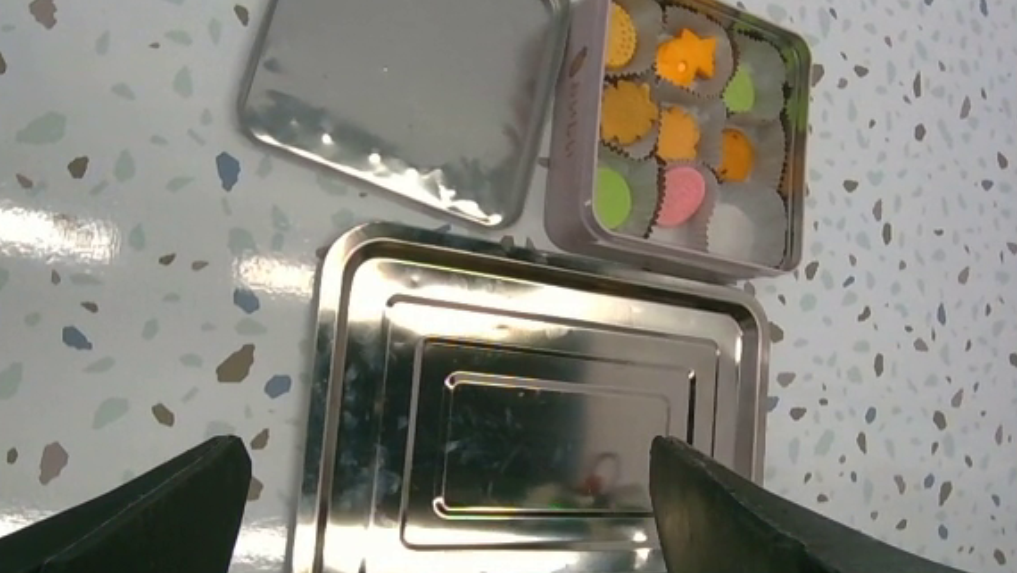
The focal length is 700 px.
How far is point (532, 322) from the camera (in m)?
0.46
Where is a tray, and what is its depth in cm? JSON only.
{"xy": [498, 382], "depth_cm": 45.0}
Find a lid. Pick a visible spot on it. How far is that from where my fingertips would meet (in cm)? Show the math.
Where the fingertips would meet: at (445, 449), depth ≈ 14.8 cm
Lid: at (411, 47), depth ≈ 43.7 cm
Forward = object depth − fingertip depth = 43.7 − 14.8 = 28.9 cm
Right of the fingertips ≈ -3.8 cm
Down from the fingertips ≈ -20.5 cm
Total distance = √(forward² + right² + down²) = √(28.9² + (-3.8)² + (-20.5)²) = 35.6 cm
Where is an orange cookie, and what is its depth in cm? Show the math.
Pixel: (628, 113)
Opposite edges: (629, 81), (629, 141)
Apparent size = 141 − 81 = 60 px
Real size ≈ 4.0 cm
Distance = focal length × real size ÷ apparent size = 700 × 4.0 ÷ 60 = 46.7 cm
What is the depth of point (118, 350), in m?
0.36
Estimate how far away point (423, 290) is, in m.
0.43
